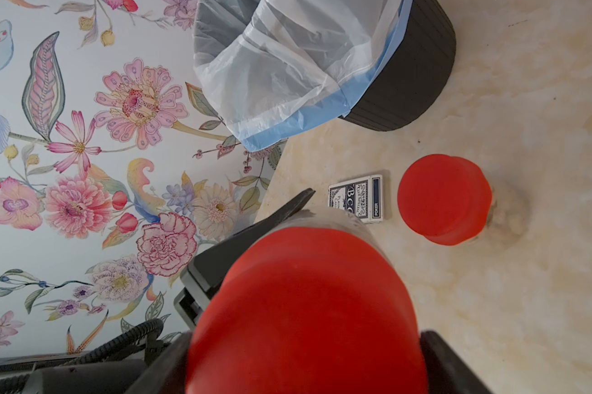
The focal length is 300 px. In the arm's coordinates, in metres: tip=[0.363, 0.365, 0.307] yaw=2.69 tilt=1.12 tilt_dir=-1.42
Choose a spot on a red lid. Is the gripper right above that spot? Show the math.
Red lid: pixel (443, 195)
Going straight down, the gripper lands at: (555, 327)
Error right in the image ≈ -0.024 m
Error up in the image ≈ 0.093 m
Image right, in the arm's axes = (cos(yaw), sin(yaw)) = (cos(2.69), sin(2.69)) = (-0.900, 0.436)
Image up, in the arm's axes = (-sin(yaw), cos(yaw)) = (-0.436, -0.900)
Move = error right * image right + error up * image up = -0.024 * (-0.900, 0.436) + 0.093 * (-0.436, -0.900) = (-0.019, -0.094) m
Goal = tip + move = (0.363, 0.365) + (-0.019, -0.094) = (0.344, 0.271) m
Distance to move = sqrt((-0.019)^2 + (-0.094)^2) = 0.096 m
Lined up (within 0.02 m)? 0.096 >= 0.02, so no
